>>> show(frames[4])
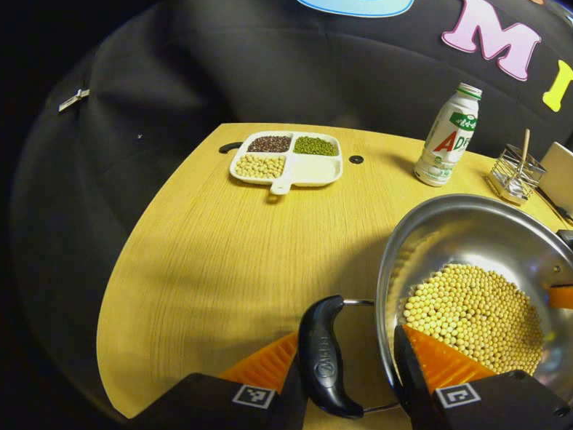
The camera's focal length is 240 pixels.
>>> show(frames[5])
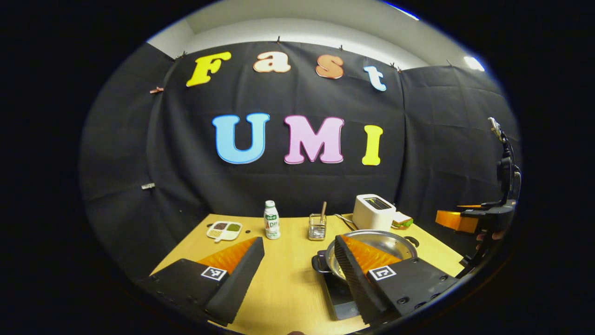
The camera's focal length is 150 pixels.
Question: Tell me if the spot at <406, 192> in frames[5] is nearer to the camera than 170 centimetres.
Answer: yes

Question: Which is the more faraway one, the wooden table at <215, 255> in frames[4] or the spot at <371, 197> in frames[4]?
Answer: the spot at <371, 197> in frames[4]

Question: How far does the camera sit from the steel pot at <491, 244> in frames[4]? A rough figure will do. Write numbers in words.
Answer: eighteen centimetres

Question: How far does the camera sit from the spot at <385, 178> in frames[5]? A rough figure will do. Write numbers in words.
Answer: ninety-two centimetres

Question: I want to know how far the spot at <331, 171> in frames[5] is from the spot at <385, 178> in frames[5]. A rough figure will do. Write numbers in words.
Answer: forty-two centimetres

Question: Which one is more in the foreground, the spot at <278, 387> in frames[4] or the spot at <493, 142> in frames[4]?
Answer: the spot at <278, 387> in frames[4]

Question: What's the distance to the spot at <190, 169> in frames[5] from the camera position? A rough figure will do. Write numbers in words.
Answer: seventy-two centimetres

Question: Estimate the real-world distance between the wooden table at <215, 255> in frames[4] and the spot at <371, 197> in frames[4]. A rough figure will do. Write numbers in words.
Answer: twenty-one centimetres

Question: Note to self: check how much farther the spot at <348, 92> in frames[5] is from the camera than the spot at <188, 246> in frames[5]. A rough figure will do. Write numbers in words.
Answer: thirty-six centimetres

